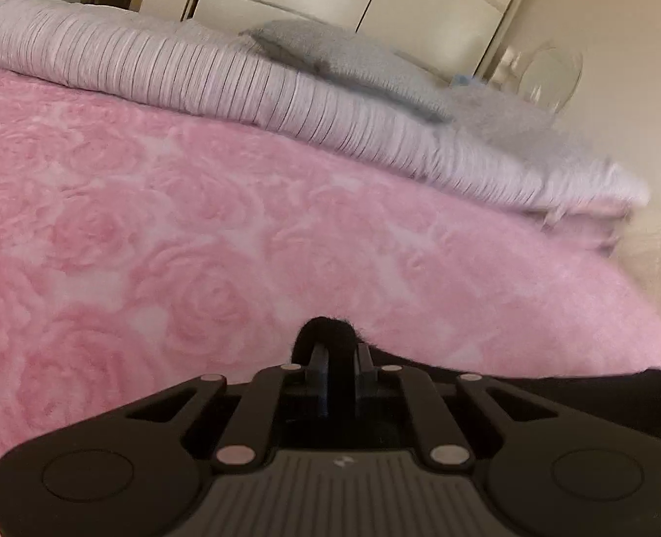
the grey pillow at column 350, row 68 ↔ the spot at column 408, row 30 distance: 1594 millimetres
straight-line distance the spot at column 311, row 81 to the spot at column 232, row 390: 561 millimetres
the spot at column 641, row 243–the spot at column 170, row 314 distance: 1310 millimetres
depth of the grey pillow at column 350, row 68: 566 millimetres
